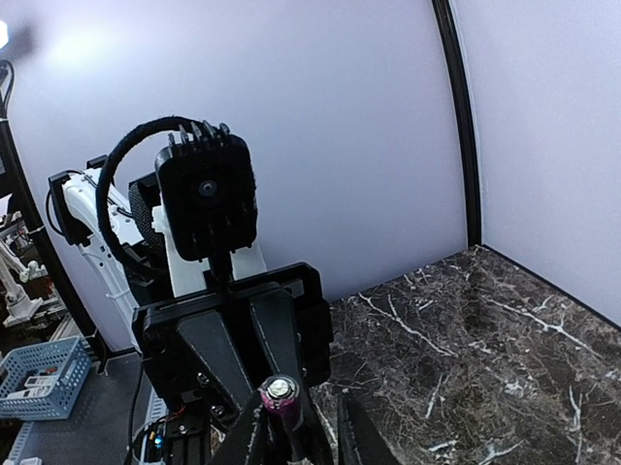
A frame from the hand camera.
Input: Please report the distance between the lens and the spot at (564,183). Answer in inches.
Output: About 19.2 in
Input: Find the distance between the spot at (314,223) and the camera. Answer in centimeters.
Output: About 72.1 cm
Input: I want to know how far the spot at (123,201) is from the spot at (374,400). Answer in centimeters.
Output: About 44.3 cm
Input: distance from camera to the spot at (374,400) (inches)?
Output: About 18.1 in
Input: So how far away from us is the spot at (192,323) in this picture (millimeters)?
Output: About 134 mm
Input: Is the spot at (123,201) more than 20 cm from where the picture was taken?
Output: Yes
